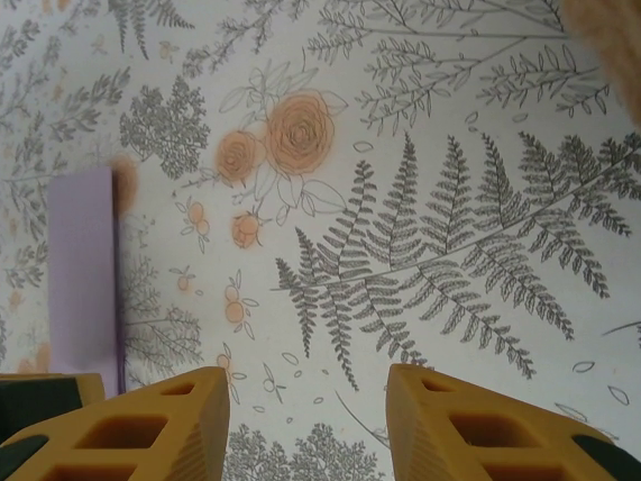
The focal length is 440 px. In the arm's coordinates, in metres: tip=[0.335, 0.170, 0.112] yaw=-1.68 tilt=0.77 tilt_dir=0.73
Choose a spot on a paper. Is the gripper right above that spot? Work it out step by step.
Paper: at (85, 280)
Where the gripper would land: (452, 320)
Offset right in the picture ≈ -0.261 m
Offset up in the picture ≈ 0.004 m
Picture right, in the arm's axes = (cos(yaw), sin(yaw)) = (cos(-1.68), sin(-1.68)) = (-0.109, -0.994)
Picture up, in the arm's axes = (-sin(yaw), cos(yaw)) = (0.994, -0.109)
Move = offset right × picture right + offset up × picture up = -0.261 × (-0.109, -0.994) + 0.004 × (0.994, -0.109) = (0.032, 0.259) m
Goal = tip + move = (0.335, 0.170) + (0.032, 0.259) = (0.367, 0.429) m
Length of the move = √(0.032² + 0.259²) = 0.261 m
Lined up (within 0.02 m)? 0.261 ≥ 0.02, so no
